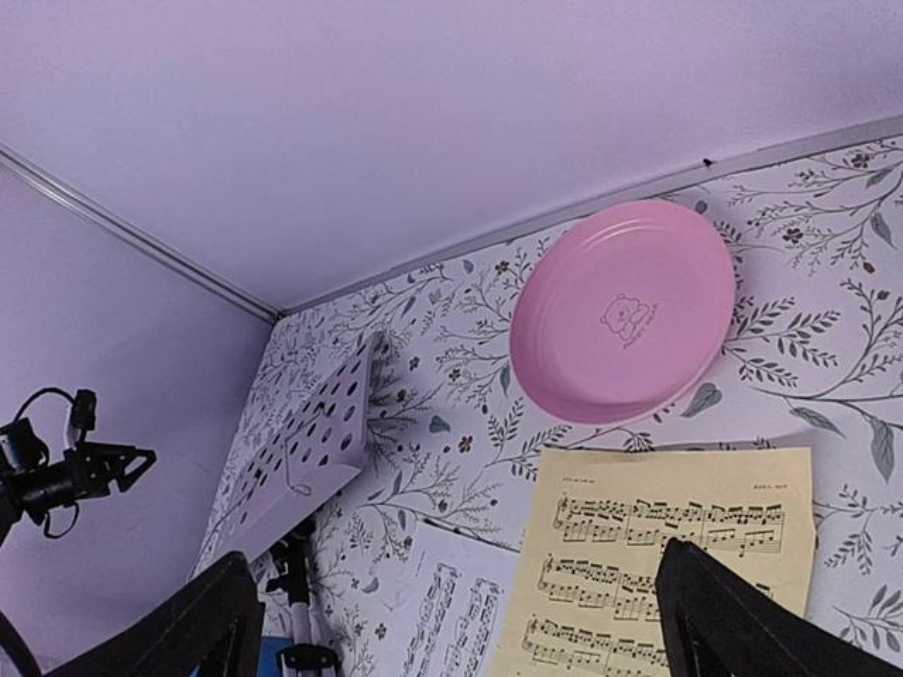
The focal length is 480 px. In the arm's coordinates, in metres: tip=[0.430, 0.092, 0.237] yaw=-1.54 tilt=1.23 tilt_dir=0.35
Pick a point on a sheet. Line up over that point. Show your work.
Sheet: at (459, 578)
Going straight down, the gripper lands at: (714, 598)
Gap right in the picture ≈ -0.203 m
Gap up in the picture ≈ 0.050 m
Picture right, in the arm's axes = (cos(yaw), sin(yaw)) = (cos(-1.54), sin(-1.54)) = (0.031, -1.000)
Picture up, in the arm's axes = (-sin(yaw), cos(yaw)) = (1.000, 0.031)
Move = gap right × picture right + gap up × picture up = -0.203 × (0.031, -1.000) + 0.050 × (1.000, 0.031) = (0.044, 0.205) m
Goal = tip + move = (0.430, 0.092) + (0.044, 0.205) = (0.474, 0.297) m
Distance to move = √(0.044² + 0.205²) = 0.210 m
Lined up to begin with (within 0.02 m)? 0.210 ≥ 0.02, so no
